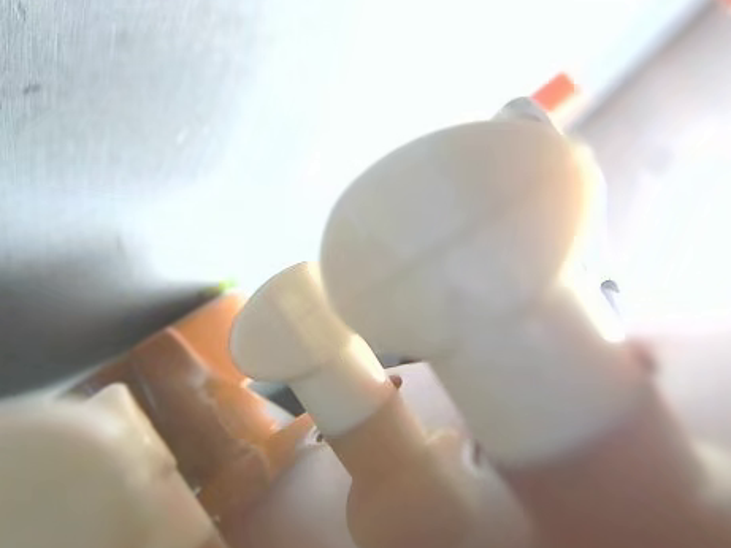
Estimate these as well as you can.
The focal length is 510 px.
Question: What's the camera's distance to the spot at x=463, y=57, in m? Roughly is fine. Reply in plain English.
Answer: Along the camera's viewing axis, the spot at x=463, y=57 is 0.21 metres out.

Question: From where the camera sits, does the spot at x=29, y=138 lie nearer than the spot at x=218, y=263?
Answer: Yep

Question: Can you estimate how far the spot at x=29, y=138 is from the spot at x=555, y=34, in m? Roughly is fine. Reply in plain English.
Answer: Between the spot at x=555, y=34 and the spot at x=29, y=138, the distance is 0.22 metres.

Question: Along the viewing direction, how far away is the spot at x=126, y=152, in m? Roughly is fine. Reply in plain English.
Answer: The spot at x=126, y=152 appears at a camera distance of 0.15 metres.

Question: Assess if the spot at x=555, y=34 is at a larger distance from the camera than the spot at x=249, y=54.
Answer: Yep

